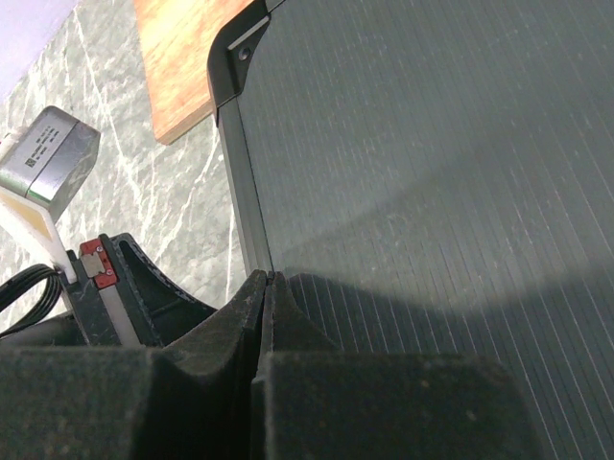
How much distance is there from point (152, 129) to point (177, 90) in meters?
0.055

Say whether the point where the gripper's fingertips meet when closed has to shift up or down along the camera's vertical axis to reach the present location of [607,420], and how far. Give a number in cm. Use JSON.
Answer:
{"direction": "down", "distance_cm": 2.5}

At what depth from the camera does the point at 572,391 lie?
0.102 meters

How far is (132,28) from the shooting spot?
16.37 inches

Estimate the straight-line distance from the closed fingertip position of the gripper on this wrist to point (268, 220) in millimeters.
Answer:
24

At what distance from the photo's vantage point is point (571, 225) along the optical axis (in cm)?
10.6

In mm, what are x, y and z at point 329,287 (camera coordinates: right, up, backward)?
(7, -19, -141)

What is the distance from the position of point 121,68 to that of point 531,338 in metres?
0.442

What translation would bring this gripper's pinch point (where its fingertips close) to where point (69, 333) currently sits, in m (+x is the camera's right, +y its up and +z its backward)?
(-0.081, -0.023, -0.012)

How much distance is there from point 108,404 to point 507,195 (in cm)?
11.2

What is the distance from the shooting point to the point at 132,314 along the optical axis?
0.162 m

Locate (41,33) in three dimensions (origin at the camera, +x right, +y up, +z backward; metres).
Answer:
(-0.342, 0.254, -0.512)

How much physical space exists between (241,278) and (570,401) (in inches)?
8.72

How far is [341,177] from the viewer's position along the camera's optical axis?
0.144m

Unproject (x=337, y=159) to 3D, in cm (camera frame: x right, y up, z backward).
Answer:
(1.0, 2.5, -14.6)

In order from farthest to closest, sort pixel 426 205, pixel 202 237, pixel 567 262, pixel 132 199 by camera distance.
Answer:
pixel 132 199 > pixel 202 237 > pixel 426 205 > pixel 567 262

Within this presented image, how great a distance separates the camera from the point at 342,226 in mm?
141

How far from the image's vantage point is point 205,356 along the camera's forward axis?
73 mm

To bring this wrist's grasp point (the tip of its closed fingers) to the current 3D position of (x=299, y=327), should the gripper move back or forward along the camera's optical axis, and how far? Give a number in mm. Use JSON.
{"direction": "back", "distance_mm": 57}

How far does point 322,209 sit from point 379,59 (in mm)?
54

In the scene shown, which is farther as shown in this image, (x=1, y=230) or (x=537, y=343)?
(x=1, y=230)

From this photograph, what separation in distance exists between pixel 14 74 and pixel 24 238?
21.24 inches

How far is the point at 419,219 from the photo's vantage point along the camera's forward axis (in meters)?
0.128

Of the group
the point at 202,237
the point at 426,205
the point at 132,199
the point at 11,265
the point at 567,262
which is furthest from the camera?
the point at 11,265

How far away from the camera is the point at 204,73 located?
32.5 centimetres

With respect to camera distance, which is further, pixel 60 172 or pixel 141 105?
pixel 141 105

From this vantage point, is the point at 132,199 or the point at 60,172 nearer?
the point at 60,172
